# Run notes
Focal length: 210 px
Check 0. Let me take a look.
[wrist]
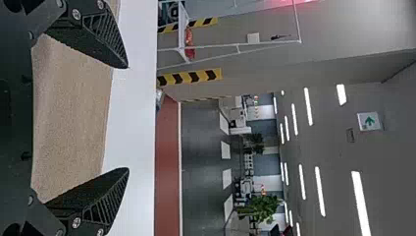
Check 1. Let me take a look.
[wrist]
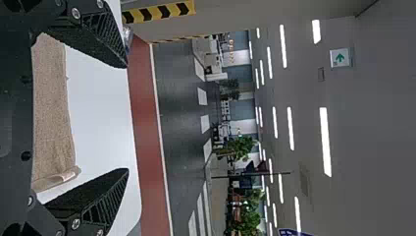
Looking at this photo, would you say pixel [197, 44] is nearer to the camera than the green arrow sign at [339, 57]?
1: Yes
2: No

2: No

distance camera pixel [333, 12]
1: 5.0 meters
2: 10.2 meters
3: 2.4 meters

3: 2.4 meters

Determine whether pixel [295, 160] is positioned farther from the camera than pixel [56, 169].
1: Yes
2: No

1: Yes

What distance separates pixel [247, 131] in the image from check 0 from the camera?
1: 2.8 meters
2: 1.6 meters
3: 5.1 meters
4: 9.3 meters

4: 9.3 meters

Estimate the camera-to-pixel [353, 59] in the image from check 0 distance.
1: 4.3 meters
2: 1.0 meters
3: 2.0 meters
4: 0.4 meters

3: 2.0 meters

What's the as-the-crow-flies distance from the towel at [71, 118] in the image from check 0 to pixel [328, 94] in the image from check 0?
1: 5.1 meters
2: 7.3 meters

1: 5.1 meters

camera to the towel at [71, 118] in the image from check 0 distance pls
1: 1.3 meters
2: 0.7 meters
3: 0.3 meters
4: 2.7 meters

3: 0.3 meters

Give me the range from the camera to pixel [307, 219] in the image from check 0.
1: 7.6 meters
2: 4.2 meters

1: 7.6 meters

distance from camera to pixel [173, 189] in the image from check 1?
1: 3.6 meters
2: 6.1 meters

1: 3.6 meters

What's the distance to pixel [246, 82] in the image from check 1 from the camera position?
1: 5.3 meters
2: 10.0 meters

2: 10.0 meters

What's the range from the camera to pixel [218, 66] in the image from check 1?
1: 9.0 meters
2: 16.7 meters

1: 9.0 meters

